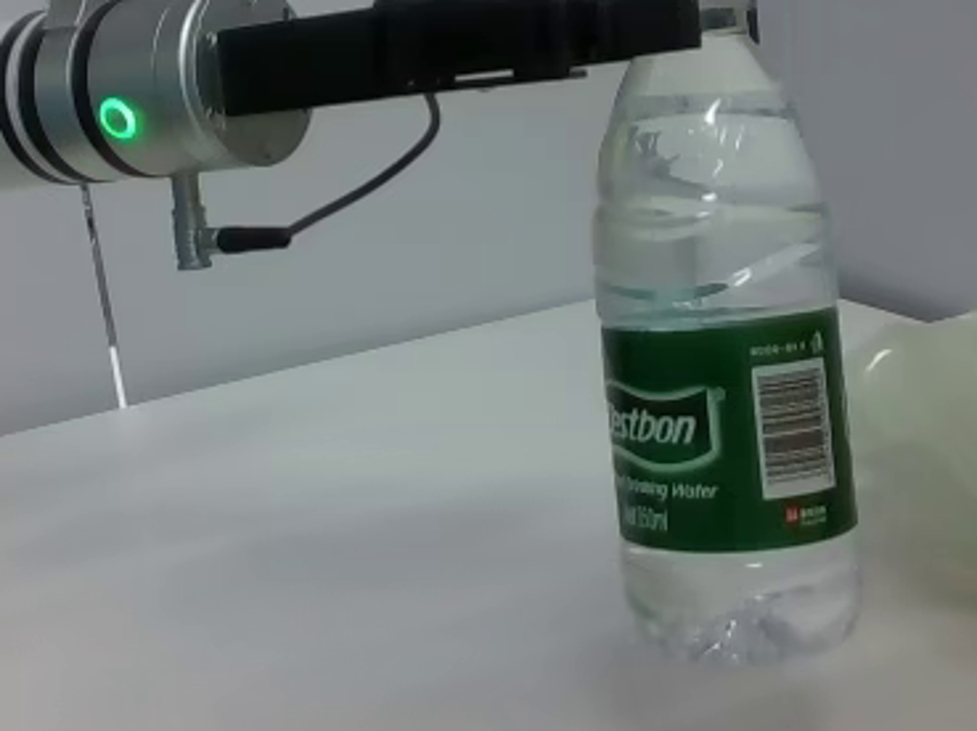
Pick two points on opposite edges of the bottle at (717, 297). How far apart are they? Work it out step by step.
Real size ≈ 5.7 cm
Endpoints: (600, 308), (834, 288)
Size in the image = √((834 - 600)² + (308 - 288)²) = 235 px
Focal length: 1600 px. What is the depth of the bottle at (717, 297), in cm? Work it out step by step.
Depth = focal length × real size / size in the image = 1600 × 5.7 / 235 = 38.8 cm
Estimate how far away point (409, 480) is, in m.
0.698
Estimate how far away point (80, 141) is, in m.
0.486
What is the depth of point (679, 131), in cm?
38.7
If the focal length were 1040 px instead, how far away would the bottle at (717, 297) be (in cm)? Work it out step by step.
Depth = focal length × real size / size in the image = 1040 × 5.7 / 235 = 25.2 cm
